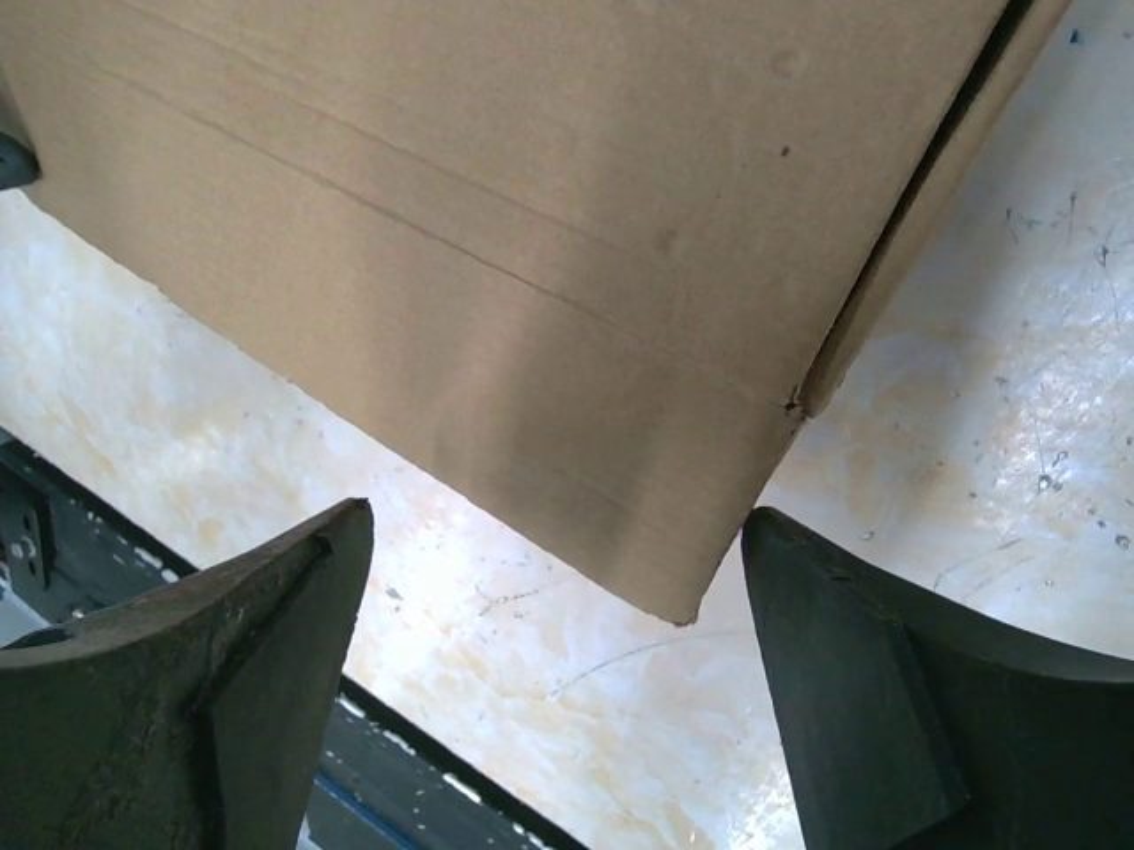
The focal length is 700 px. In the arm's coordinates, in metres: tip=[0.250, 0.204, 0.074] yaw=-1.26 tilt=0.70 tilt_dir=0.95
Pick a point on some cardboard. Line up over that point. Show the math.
Cardboard: at (557, 243)
Where the gripper would land: (551, 523)
Gap right in the picture ≈ 0.004 m
Gap up in the picture ≈ 0.059 m
Picture right, in the arm's axes = (cos(yaw), sin(yaw)) = (cos(-1.26), sin(-1.26)) = (0.306, -0.952)
Picture up, in the arm's axes = (-sin(yaw), cos(yaw)) = (0.952, 0.306)
Move = gap right · picture right + gap up · picture up = 0.004 · (0.306, -0.952) + 0.059 · (0.952, 0.306) = (0.057, 0.014) m
Target = tip + move = (0.250, 0.204) + (0.057, 0.014) = (0.307, 0.218) m
Length of the move = √(0.057² + 0.014²) = 0.059 m
Already lined up (within 0.02 m)? 0.059 ≥ 0.02, so no
